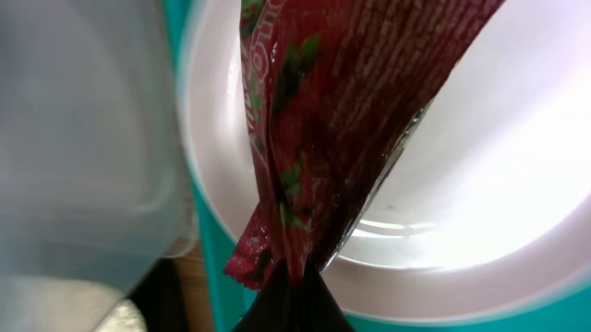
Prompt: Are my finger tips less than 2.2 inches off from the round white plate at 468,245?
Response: nope

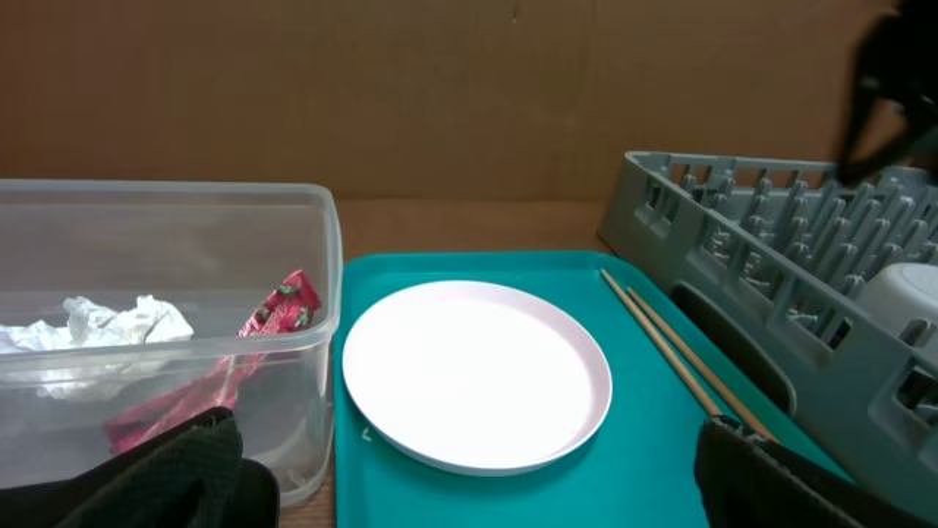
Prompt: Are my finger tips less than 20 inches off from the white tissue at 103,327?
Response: yep

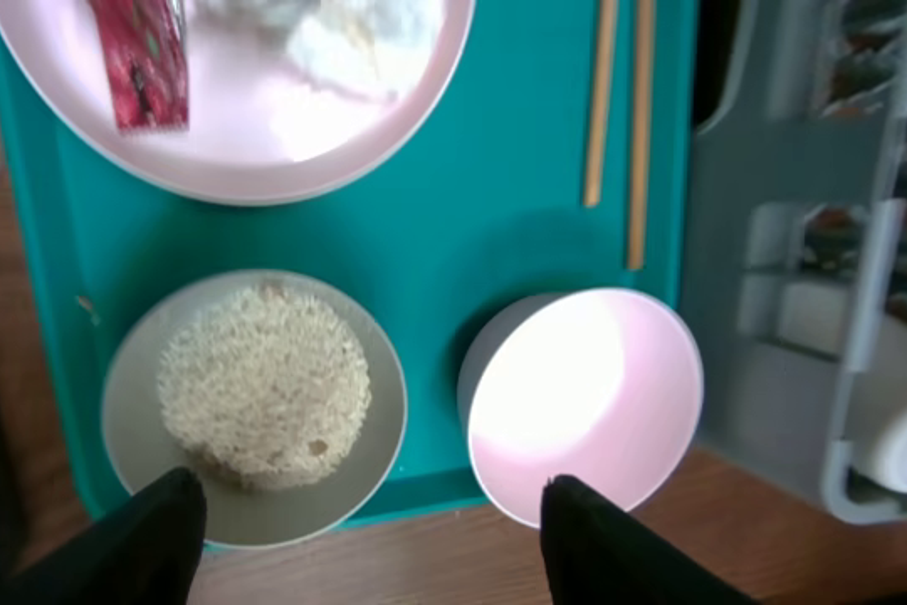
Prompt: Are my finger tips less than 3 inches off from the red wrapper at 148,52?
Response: nope

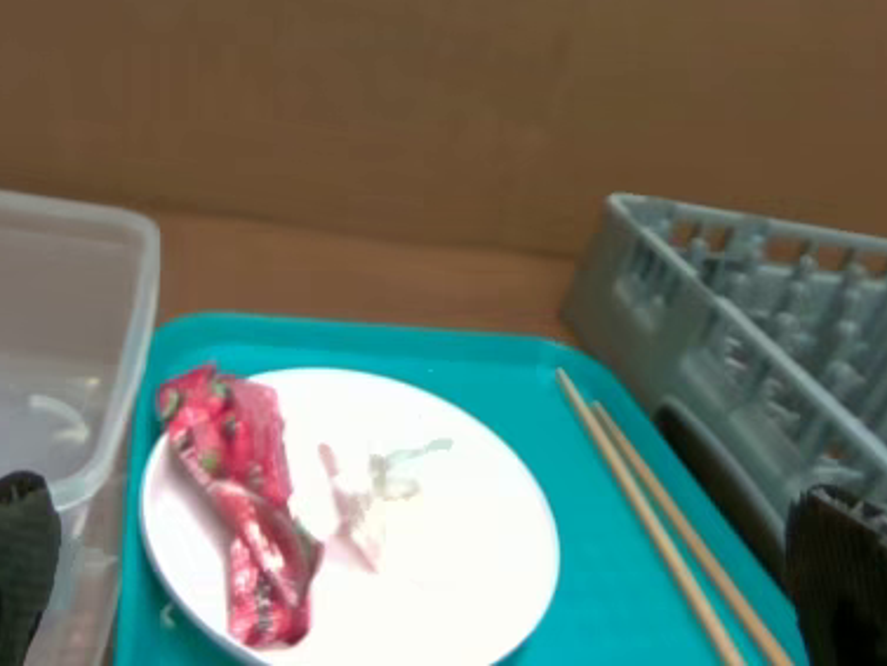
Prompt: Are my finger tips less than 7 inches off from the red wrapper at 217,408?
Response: nope

